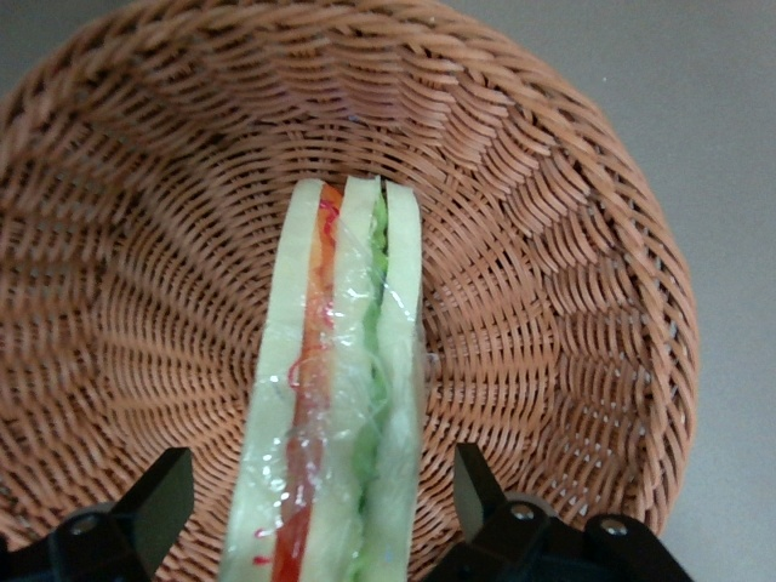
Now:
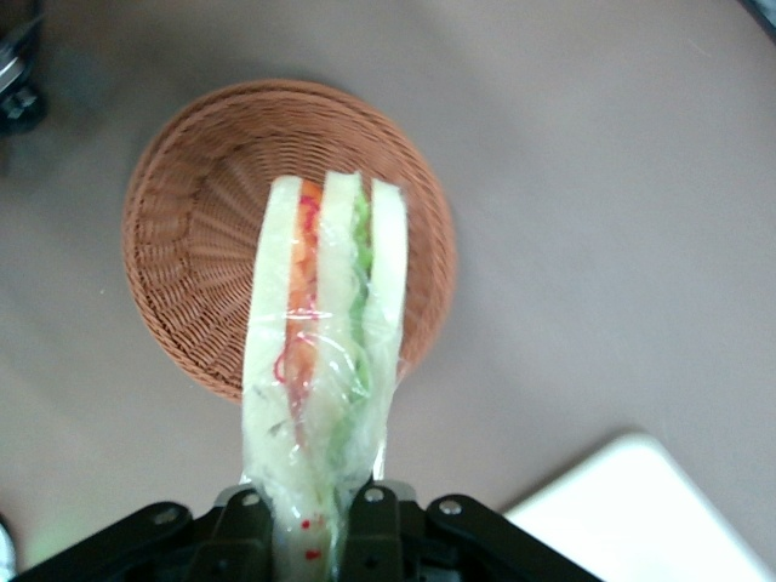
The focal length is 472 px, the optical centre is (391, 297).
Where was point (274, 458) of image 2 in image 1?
moved
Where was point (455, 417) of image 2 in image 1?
out of view
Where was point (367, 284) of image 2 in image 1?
moved
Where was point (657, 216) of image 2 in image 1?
out of view
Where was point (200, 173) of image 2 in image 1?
[137, 184]
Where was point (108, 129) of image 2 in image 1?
out of view
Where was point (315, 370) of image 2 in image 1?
moved
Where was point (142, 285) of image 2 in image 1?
out of view
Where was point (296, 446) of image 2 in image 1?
moved
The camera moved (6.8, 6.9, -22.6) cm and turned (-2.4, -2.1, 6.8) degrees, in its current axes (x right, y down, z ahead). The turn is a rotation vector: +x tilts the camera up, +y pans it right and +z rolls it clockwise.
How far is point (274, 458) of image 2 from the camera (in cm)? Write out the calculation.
In image 1: it moved, so can't triangulate
Estimated depth ≈ 11.5 cm
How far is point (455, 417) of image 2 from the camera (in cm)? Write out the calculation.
In image 1: out of view, so can't triangulate
Estimated depth ≈ 49.6 cm
